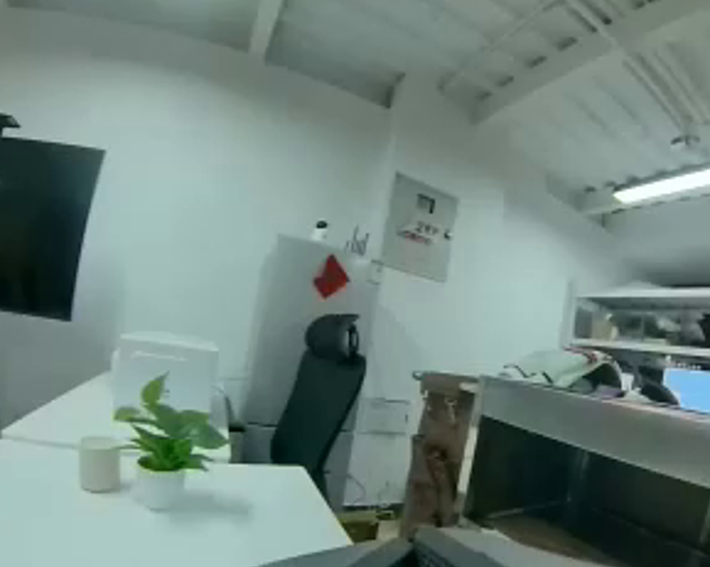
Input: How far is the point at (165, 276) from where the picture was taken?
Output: 6 ft
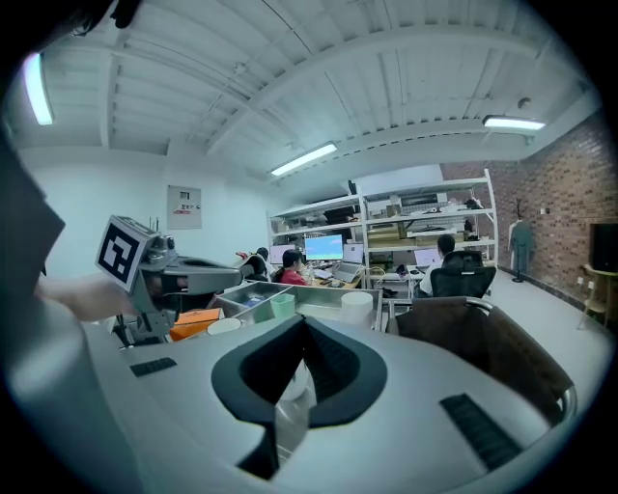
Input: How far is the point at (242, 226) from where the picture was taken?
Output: 8 ft
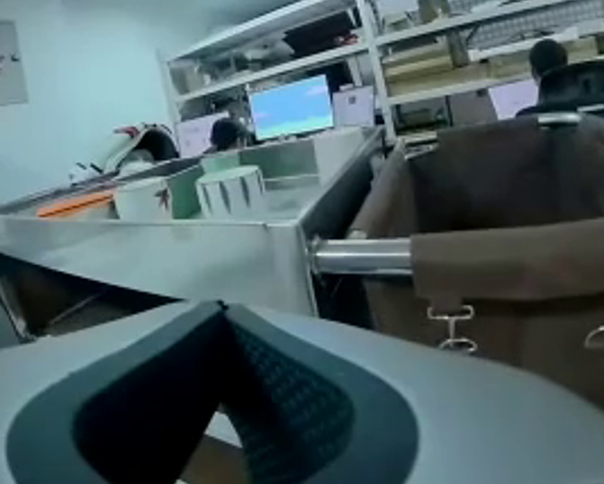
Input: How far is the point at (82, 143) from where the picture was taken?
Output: 6 ft
